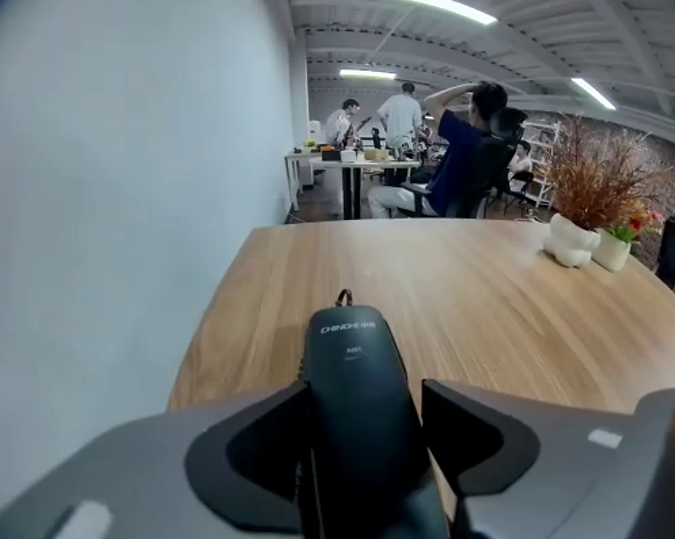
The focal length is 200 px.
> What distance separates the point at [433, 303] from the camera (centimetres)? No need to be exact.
21 centimetres
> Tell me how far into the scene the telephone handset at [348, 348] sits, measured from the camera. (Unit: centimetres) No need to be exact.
11 centimetres
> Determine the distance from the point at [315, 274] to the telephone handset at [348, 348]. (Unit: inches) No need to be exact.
7 inches
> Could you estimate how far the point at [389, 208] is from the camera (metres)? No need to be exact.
1.58 metres
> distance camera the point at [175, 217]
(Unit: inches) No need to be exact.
24 inches
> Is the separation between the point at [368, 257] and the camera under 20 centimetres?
no
